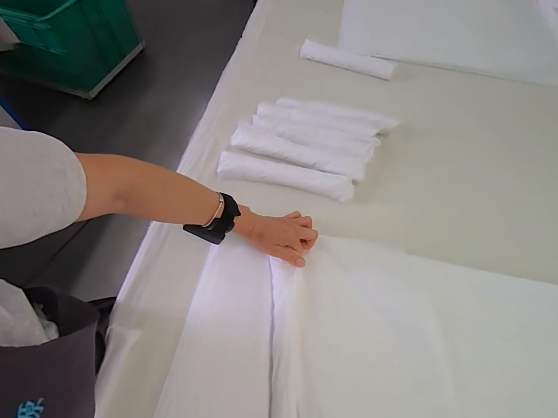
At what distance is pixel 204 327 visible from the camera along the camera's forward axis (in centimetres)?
41.9

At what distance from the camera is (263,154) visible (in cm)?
58.3

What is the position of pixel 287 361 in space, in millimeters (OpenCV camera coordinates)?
(13, 219, 390)

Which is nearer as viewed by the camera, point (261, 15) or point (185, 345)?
point (185, 345)

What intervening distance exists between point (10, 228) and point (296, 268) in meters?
0.356

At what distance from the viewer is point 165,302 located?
42.8 cm

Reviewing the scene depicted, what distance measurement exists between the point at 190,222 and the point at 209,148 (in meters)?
0.255

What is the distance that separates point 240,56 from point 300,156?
421mm

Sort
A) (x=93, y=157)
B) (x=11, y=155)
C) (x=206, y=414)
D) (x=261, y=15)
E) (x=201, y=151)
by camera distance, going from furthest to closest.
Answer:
(x=261, y=15) > (x=201, y=151) > (x=206, y=414) > (x=93, y=157) > (x=11, y=155)

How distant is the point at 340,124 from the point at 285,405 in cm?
51.7

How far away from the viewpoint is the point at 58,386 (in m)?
0.192

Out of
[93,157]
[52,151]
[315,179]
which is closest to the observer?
[52,151]

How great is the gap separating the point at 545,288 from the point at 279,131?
568mm

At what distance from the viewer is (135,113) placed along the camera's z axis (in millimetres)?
1666

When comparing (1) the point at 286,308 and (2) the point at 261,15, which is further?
(2) the point at 261,15

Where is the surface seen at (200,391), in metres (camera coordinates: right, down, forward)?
(-0.112, 0.262, 0.389)

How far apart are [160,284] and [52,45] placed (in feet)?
5.211

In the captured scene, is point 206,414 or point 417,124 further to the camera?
point 417,124

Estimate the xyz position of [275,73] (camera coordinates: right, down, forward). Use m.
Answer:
(-0.009, -0.378, 0.756)

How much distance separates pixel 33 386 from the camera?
0.175m

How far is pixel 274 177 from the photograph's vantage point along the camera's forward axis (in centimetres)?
55.0

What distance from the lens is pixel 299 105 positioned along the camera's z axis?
62.9 cm

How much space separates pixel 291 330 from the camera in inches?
16.24
